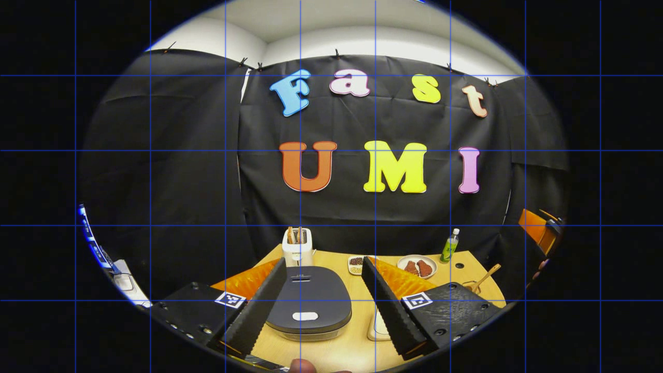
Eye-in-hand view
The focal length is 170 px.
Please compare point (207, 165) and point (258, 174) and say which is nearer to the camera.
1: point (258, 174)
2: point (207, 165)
2
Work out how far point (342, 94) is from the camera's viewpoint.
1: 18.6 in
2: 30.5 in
2
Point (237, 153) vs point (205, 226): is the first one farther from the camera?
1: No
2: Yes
2
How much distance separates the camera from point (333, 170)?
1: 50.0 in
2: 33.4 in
2
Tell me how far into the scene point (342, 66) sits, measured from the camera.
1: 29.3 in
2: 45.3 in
1
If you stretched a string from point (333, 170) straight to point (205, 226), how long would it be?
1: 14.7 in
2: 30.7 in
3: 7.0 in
2
